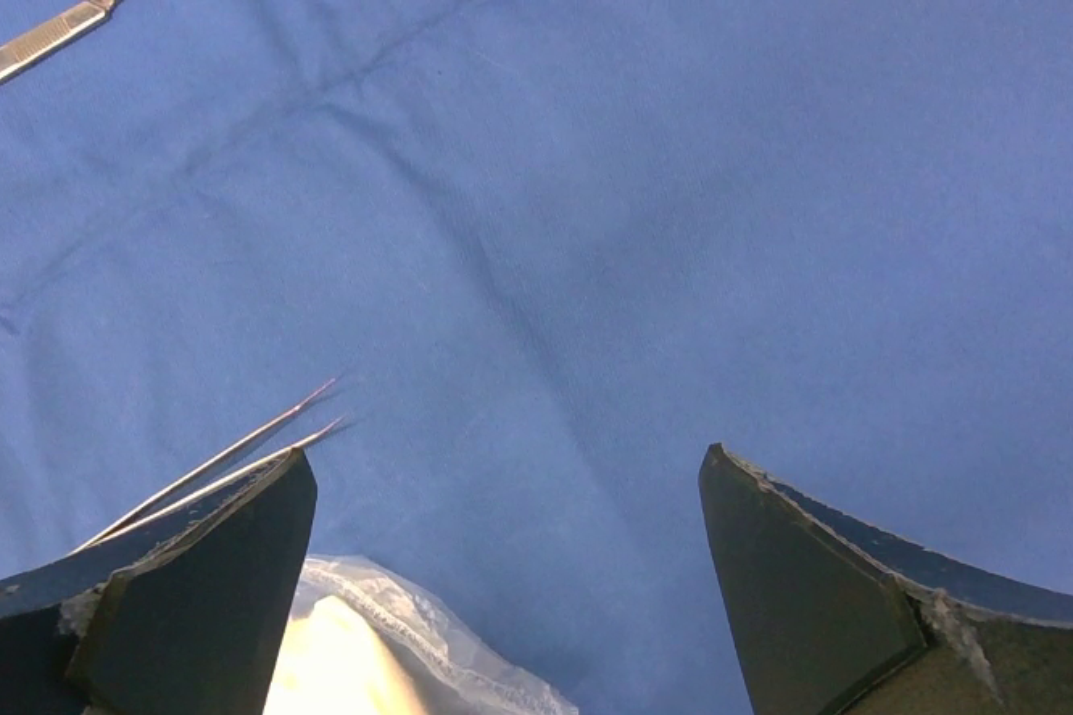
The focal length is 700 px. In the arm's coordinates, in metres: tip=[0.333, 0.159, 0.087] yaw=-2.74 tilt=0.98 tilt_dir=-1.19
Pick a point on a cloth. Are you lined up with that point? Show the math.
Cloth: at (642, 229)
Spot straight below the gripper: (499, 462)
Error right in the picture: about 0.046 m
Error up in the picture: about 0.076 m
Picture right, in the arm's axes = (cos(yaw), sin(yaw)) = (cos(-2.74), sin(-2.74)) = (-0.920, -0.391)
Picture up, in the arm's axes = (-sin(yaw), cos(yaw)) = (0.391, -0.920)
Move = error right * picture right + error up * picture up = 0.046 * (-0.920, -0.391) + 0.076 * (0.391, -0.920) = (-0.013, -0.088) m
Goal = tip + move = (0.333, 0.159) + (-0.013, -0.088) = (0.320, 0.071) m
Distance to move = sqrt((-0.013)^2 + (-0.088)^2) = 0.089 m
Lined up (within 0.02 m)? 0.089 >= 0.02, so no
